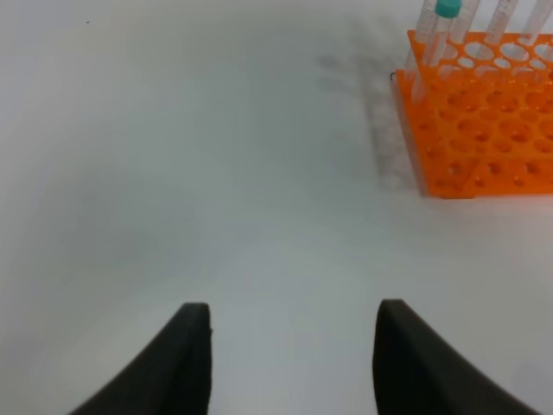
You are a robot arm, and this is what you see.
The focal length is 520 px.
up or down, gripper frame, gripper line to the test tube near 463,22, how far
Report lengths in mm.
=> Up: 49 millimetres
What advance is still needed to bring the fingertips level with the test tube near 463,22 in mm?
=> Approximately 333 millimetres
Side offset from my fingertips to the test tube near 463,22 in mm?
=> Right: 140 millimetres
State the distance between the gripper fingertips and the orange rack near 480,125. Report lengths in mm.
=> Approximately 320 millimetres
